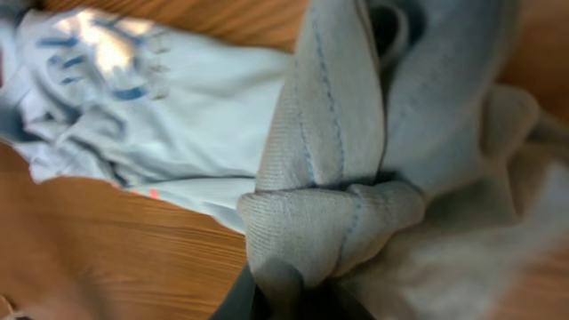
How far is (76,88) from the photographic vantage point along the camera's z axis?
24.6 centimetres

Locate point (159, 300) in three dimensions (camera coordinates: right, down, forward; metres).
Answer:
(-0.163, 0.188, 0.381)

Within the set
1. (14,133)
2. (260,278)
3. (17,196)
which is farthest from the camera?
(17,196)

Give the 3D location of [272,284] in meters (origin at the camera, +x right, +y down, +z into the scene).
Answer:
(-0.002, 0.030, 0.069)

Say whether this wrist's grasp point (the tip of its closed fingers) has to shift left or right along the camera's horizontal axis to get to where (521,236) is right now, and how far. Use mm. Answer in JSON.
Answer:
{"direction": "right", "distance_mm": 123}

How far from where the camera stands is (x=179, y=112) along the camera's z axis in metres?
0.214

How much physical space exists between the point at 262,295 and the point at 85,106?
0.266 meters

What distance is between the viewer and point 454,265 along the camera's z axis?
6.67 inches

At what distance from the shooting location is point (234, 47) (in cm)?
19.0

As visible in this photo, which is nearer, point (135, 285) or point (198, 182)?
point (198, 182)

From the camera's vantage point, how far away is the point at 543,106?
12.9cm

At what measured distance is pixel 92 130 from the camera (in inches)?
9.82

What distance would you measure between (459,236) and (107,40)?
0.274 metres

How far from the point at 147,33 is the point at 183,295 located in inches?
11.46

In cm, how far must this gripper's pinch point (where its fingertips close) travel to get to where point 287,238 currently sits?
1.9

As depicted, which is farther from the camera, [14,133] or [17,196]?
[17,196]

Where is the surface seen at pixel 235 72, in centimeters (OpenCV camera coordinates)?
(-3.0, -5.6, 18.6)

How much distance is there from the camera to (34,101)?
0.885 feet

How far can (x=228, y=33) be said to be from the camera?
0.188m

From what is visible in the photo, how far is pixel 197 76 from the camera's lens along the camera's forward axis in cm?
20.0

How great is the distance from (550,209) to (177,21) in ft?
0.798

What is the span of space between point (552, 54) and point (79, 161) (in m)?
0.335

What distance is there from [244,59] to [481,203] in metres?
0.156

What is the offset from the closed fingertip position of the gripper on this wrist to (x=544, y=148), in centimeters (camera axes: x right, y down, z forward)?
(11.9, -4.0, 3.4)

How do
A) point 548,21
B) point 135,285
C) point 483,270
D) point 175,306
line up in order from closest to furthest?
point 548,21 < point 483,270 < point 175,306 < point 135,285

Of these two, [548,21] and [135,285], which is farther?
[135,285]

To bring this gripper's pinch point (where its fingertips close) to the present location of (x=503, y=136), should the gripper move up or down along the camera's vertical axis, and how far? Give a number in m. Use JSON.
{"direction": "up", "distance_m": 0.045}
